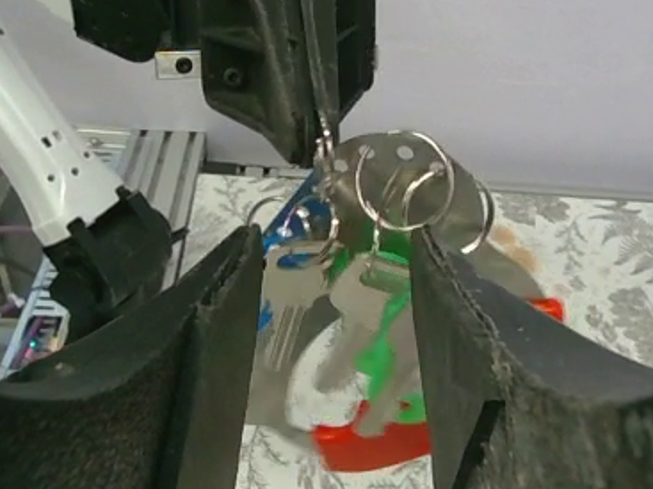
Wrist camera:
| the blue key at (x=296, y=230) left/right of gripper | left |
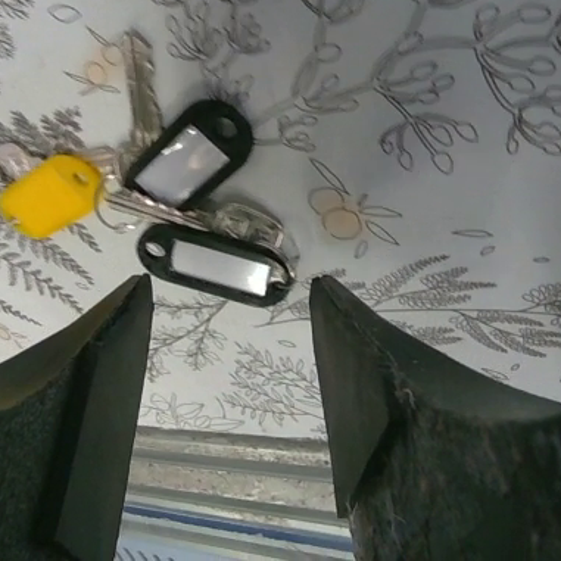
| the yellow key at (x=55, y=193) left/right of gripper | left |
